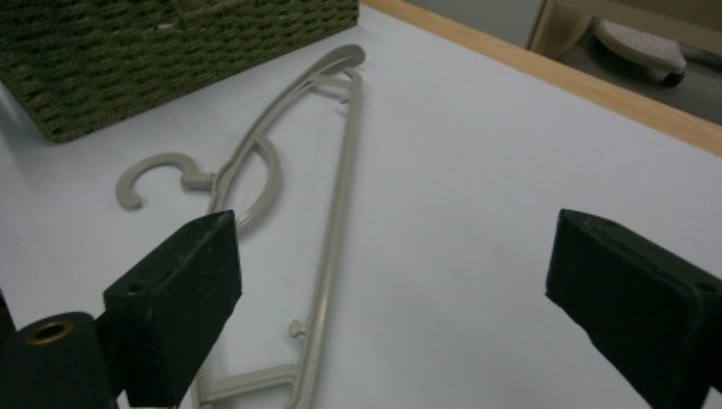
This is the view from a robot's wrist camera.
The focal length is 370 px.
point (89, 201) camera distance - 11.4 inches
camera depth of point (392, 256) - 10.2 inches
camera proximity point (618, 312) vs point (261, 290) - point (618, 312)
